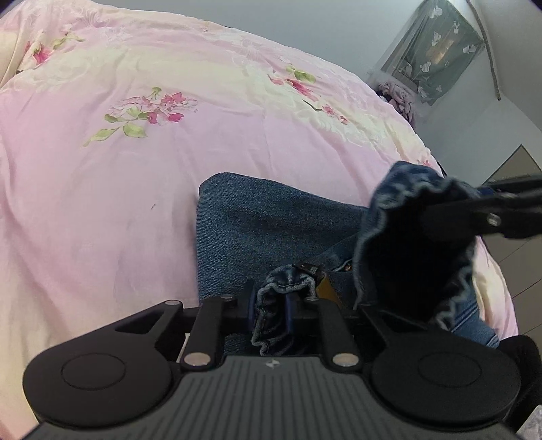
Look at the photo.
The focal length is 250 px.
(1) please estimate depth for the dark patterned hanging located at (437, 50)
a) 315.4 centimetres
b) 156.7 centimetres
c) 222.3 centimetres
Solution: b)
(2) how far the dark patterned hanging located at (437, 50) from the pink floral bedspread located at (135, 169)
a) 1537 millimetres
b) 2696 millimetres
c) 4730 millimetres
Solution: b)
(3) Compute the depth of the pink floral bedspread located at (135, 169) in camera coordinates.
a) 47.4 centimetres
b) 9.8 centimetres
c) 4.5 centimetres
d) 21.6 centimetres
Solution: d)
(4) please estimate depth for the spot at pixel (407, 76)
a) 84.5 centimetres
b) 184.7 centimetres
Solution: b)
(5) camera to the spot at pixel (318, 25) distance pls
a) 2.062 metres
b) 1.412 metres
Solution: b)
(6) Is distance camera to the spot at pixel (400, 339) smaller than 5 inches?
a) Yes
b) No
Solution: a)
